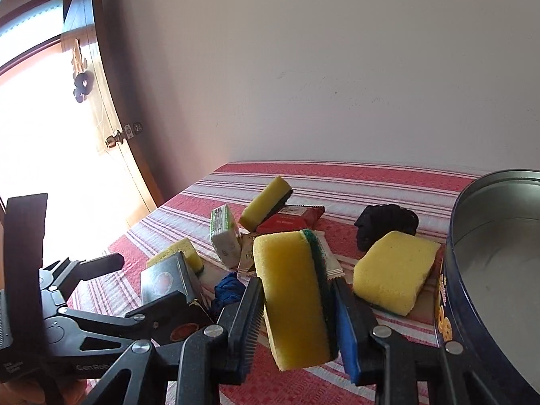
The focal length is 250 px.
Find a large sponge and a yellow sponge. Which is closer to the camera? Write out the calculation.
Large sponge: at (284, 263), depth ≈ 10.5 cm
Yellow sponge: at (389, 276), depth ≈ 17.2 cm
Compare the depths: 10.5 < 17.2
Answer: large sponge
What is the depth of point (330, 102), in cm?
42.3
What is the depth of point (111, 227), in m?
1.067
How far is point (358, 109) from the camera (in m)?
0.403
